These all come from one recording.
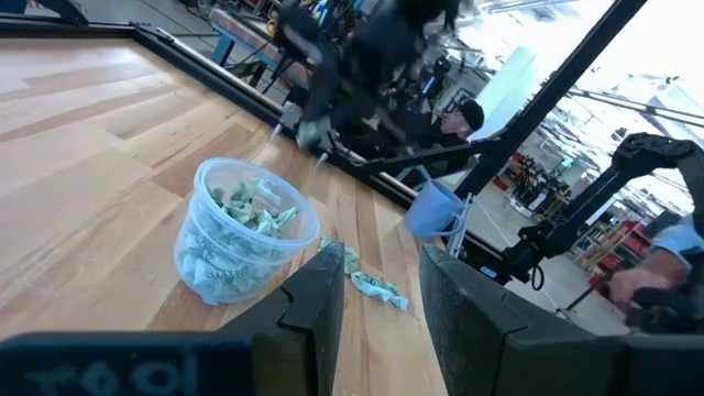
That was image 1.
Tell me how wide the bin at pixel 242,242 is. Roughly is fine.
12cm

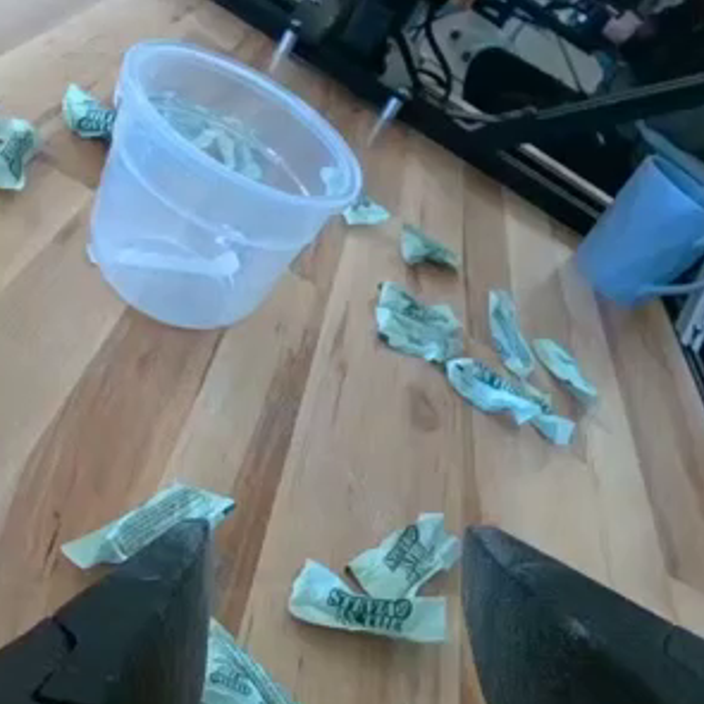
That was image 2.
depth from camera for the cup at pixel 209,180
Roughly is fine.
28cm

